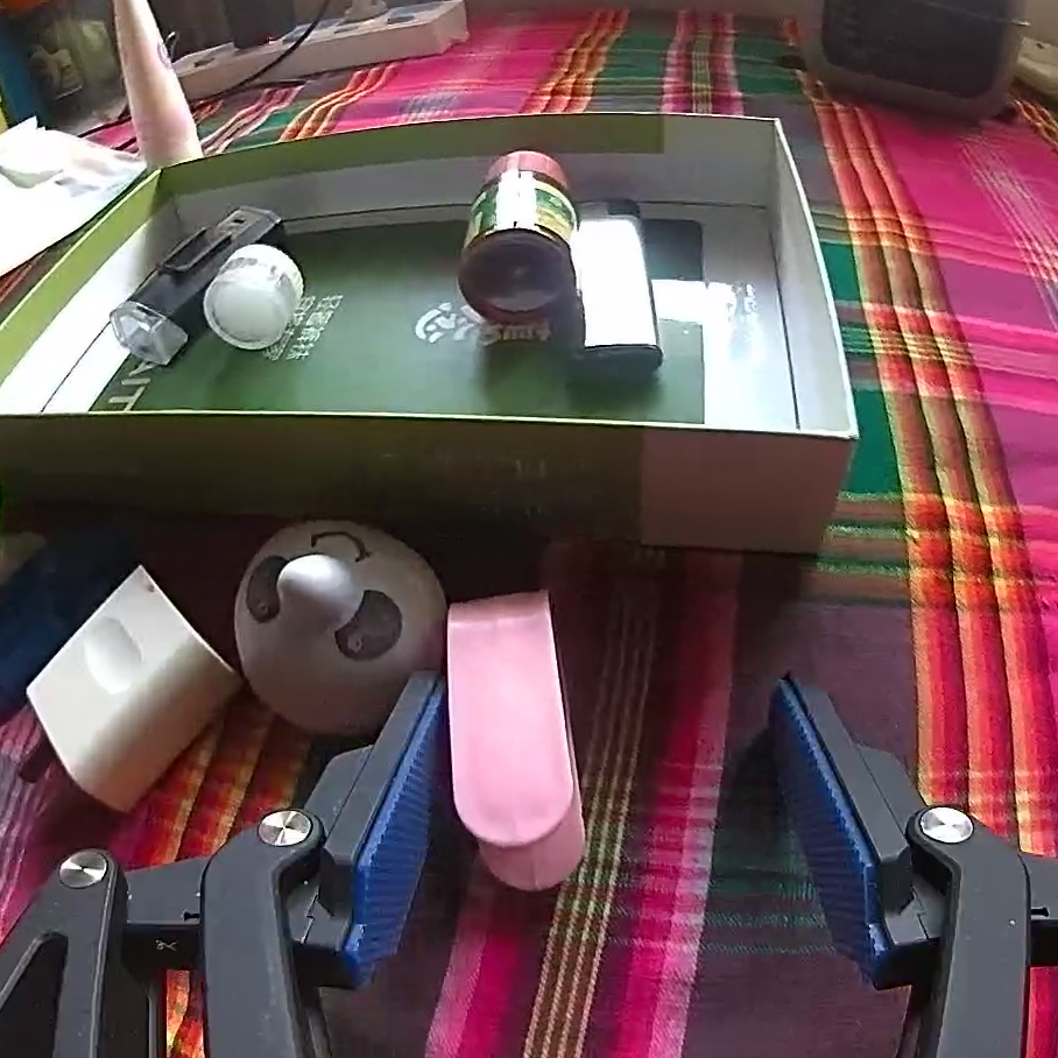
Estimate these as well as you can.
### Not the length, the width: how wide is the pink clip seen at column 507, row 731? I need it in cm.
1.8 cm.

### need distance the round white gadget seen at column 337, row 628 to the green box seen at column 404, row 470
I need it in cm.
3.4 cm.

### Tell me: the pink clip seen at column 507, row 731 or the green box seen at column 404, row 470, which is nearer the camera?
The pink clip.

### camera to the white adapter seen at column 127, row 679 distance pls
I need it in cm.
10.9 cm.

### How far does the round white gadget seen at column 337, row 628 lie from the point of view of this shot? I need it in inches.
4.6 in.

